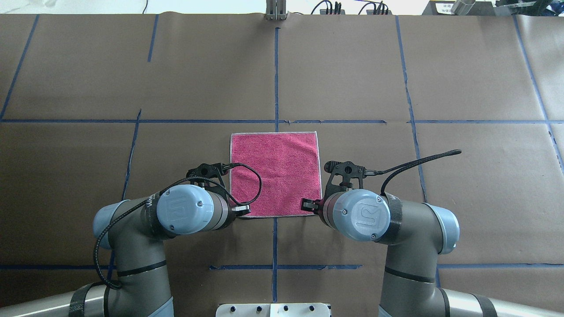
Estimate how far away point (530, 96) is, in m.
0.936
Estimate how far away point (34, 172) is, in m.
0.833
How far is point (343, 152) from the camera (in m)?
0.863
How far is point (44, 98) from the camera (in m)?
0.917
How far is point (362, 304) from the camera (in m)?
0.730
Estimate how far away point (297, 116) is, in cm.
90.1
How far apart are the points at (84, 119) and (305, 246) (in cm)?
72.3
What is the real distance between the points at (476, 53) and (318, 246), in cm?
79.7
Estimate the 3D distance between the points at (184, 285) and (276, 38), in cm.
77.7
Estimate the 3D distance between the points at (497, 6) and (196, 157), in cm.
119.6
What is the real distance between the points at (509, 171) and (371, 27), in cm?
59.9
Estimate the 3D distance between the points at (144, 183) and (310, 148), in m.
0.460
